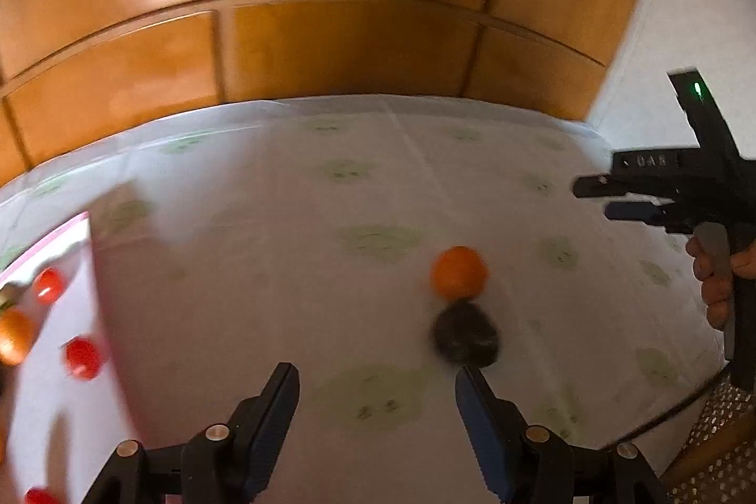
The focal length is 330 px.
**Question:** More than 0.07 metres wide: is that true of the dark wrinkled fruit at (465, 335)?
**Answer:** no

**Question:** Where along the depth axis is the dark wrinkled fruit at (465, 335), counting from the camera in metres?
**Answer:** 0.189

